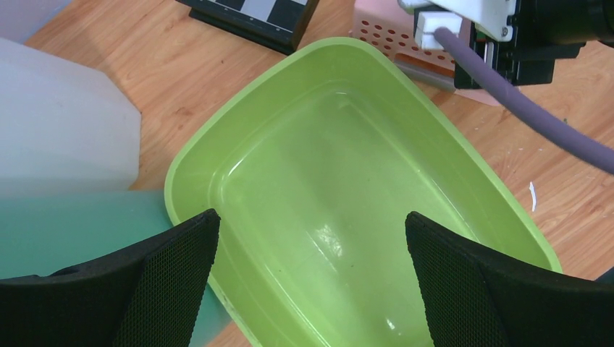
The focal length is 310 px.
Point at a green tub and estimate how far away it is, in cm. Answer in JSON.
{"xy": [331, 152], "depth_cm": 38.7}
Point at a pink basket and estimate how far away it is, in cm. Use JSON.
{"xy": [382, 27], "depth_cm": 32.0}
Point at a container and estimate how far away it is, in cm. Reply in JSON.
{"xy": [69, 117], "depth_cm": 31.8}
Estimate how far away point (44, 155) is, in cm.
29.5
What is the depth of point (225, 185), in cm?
40.0
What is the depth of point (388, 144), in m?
0.380
